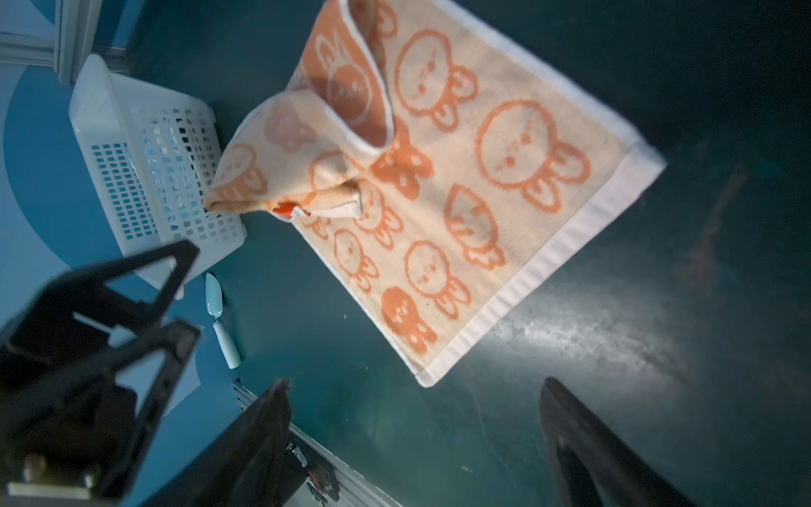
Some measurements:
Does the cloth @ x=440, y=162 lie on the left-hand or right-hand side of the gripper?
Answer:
Right
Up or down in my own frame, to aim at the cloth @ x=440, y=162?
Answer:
Up
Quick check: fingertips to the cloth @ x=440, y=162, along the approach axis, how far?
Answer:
138 millimetres
